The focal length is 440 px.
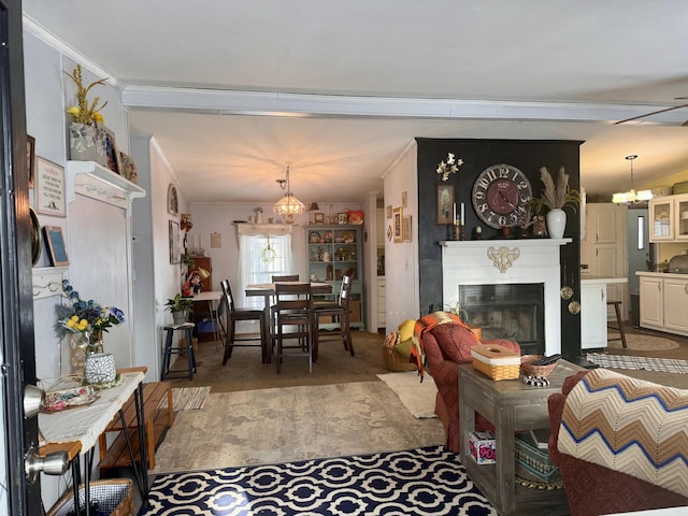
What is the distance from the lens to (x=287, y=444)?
297cm

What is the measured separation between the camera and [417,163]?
472cm

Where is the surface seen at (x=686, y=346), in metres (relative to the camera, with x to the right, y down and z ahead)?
(4.47, 1.16, 5.76)

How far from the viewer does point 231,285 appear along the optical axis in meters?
7.64

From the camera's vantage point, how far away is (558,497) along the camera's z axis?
6.73ft

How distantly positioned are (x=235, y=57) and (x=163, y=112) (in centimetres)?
107

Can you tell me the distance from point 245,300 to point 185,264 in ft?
4.92

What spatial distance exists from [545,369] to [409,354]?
2469 mm

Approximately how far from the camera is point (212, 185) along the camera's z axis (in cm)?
633

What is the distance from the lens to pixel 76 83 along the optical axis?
2430 mm

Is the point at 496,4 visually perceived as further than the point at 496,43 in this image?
No

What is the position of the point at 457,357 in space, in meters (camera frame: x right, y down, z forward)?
(0.70, 0.62, 2.73)

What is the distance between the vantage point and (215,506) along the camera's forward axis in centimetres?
226

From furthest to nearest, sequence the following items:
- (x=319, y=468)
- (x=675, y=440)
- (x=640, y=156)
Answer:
(x=640, y=156) → (x=319, y=468) → (x=675, y=440)

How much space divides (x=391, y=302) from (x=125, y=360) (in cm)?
344

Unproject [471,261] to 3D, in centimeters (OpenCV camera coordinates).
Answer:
(138, 4, 476)

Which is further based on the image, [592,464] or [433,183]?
[433,183]

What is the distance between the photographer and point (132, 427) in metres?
2.68

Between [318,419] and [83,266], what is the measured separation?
1.97 meters

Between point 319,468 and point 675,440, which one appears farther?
point 319,468

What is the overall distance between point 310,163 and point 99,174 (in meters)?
3.09

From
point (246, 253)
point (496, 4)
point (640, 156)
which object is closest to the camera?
point (496, 4)

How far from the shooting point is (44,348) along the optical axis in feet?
6.65
